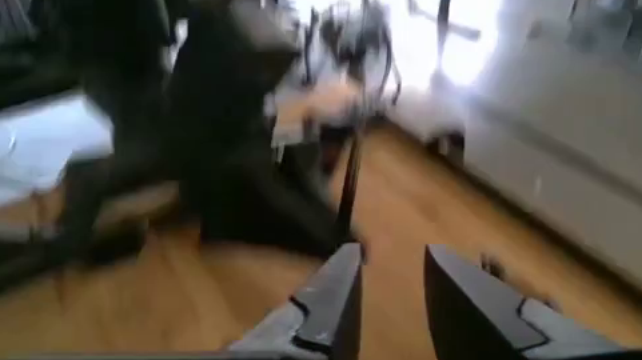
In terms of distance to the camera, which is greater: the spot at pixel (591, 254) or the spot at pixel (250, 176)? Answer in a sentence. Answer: The spot at pixel (591, 254) is farther.
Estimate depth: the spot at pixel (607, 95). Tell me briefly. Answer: Somewhere near 243.7 cm.
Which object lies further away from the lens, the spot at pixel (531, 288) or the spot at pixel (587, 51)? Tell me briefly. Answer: Probably the spot at pixel (587, 51).
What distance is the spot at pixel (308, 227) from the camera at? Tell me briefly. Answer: 21.0 cm, roughly.
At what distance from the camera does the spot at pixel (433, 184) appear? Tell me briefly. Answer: Close to 64.7 cm.
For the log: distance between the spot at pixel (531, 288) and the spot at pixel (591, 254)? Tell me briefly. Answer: 9.3 cm or so.
